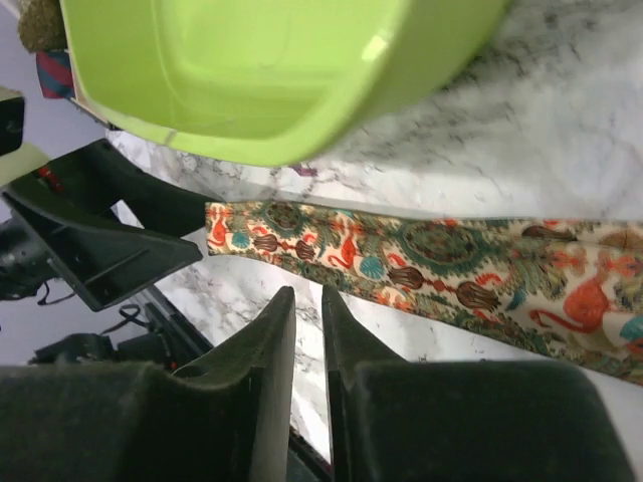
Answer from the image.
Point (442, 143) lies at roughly 16 cm from the camera.
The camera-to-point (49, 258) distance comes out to 27 cm.
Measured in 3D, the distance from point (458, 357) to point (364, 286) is 6 cm.
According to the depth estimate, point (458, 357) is 18 cm from the camera.
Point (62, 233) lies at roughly 26 cm from the camera.
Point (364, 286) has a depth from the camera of 20 cm.
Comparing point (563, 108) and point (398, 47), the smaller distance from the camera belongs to point (398, 47).
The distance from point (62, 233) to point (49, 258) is 2 cm.
